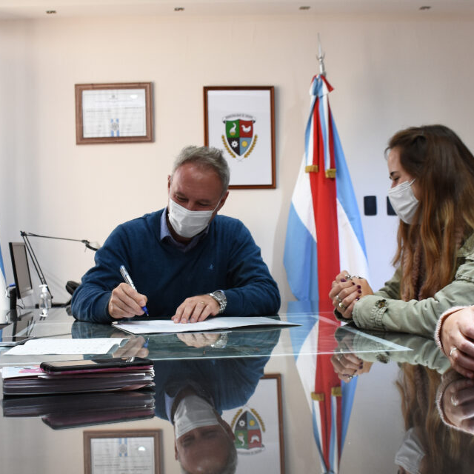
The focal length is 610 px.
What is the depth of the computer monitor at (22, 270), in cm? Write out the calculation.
Edges: (16, 242), (25, 296)
Real size ≈ 31.9 cm
Apparent size = sqrt((25 - 16)^2 + (296 - 242)^2) = 55 px
Depth = focal length * real size / apparent size = 610 * 31.9 / 55 = 353.8 cm
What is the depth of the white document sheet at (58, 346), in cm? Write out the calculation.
Edges: (12, 347), (122, 346)
Real size ≈ 25.6 cm
Apparent size = sqrt((122 - 12)^2 + (347 - 346)^2) = 110 px
Depth = focal length * real size / apparent size = 610 * 25.6 / 110 = 142.0 cm
